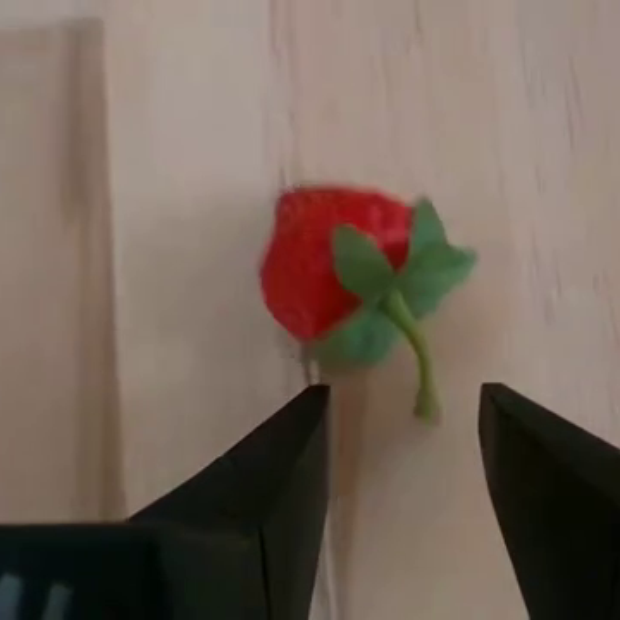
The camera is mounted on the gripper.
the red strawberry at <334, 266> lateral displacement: left: 15mm
